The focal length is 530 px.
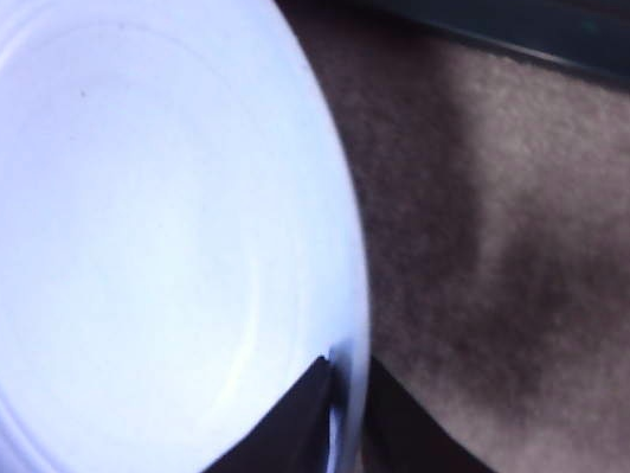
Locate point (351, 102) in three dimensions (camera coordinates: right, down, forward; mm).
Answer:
(9, -32, 126)

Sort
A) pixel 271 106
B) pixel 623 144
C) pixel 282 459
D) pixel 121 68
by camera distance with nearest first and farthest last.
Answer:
1. pixel 282 459
2. pixel 623 144
3. pixel 271 106
4. pixel 121 68

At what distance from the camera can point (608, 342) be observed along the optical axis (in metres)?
0.104

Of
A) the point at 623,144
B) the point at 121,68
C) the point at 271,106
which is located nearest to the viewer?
the point at 623,144

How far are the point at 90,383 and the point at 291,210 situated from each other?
9.2cm

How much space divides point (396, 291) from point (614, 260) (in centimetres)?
4.6

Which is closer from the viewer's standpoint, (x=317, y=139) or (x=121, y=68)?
(x=317, y=139)

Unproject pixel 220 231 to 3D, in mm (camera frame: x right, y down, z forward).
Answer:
(-25, -1, 141)

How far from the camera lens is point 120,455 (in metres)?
0.164

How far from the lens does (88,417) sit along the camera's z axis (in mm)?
170

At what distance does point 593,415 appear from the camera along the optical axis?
106mm

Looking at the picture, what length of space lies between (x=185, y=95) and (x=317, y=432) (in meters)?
0.091

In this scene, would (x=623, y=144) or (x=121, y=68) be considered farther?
(x=121, y=68)

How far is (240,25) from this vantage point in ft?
0.402

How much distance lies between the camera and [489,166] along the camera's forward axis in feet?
0.368

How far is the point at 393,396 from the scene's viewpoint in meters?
0.097

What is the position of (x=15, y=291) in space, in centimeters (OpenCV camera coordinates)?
(-9.8, 1.8, 18.2)

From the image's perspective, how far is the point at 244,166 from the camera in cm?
13.3

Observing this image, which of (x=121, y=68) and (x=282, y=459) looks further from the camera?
(x=121, y=68)

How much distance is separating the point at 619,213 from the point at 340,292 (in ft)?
0.192

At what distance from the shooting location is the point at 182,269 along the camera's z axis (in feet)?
0.490

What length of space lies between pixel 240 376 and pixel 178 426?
28 mm
